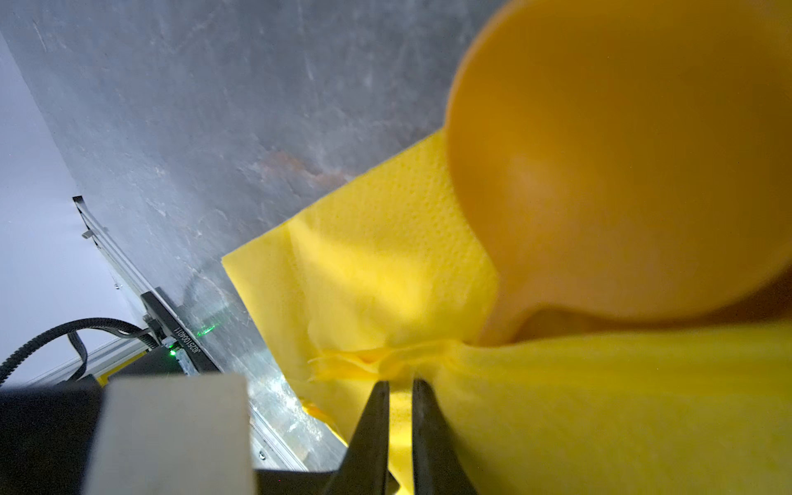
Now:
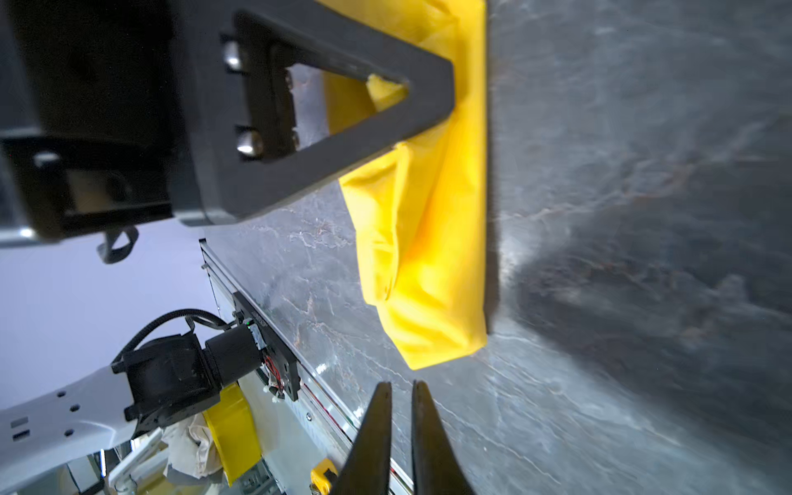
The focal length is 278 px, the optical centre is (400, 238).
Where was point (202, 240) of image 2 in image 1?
[77, 199]
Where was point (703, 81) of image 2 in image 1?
out of view
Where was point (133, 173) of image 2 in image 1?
moved
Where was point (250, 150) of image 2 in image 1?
out of view
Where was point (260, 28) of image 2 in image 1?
moved
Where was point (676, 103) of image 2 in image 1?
out of view
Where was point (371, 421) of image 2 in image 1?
moved
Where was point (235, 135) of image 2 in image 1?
out of view
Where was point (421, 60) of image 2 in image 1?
moved
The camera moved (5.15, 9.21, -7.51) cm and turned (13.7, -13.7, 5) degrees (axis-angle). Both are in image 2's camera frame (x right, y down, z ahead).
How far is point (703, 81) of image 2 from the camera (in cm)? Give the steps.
Match in image 1: out of view, so can't triangulate
Estimated depth: about 6.1 cm
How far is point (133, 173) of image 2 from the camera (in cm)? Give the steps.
Match in image 1: it moved, so can't triangulate
Estimated depth: about 7.2 cm
